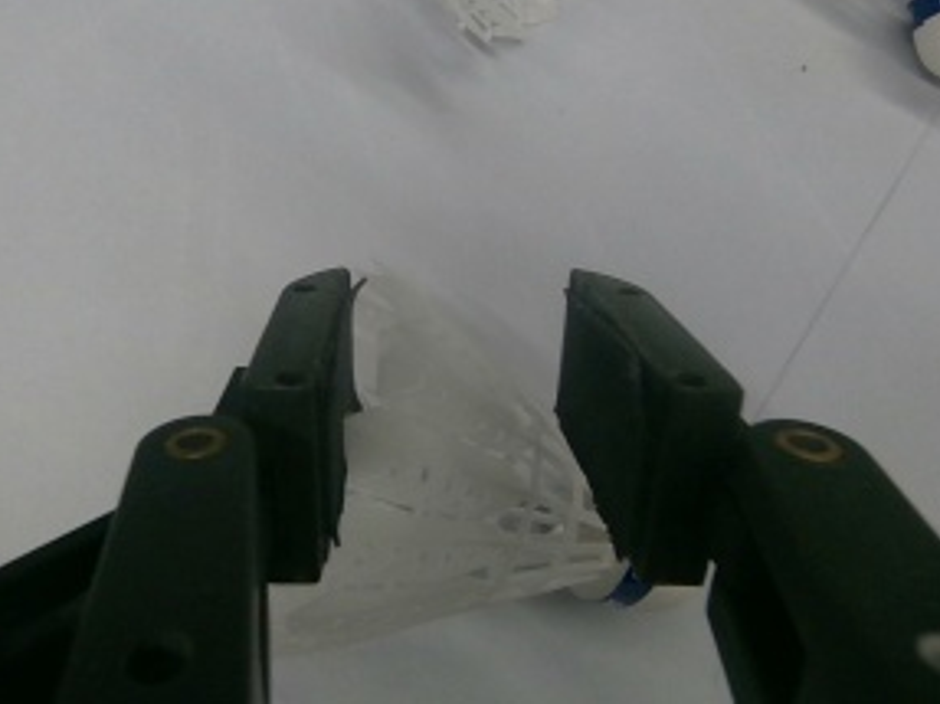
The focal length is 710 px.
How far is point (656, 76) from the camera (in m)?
0.17
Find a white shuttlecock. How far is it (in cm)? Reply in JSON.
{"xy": [473, 532], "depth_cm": 13.5}
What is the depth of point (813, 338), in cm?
15.4
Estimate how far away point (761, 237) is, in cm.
16.1
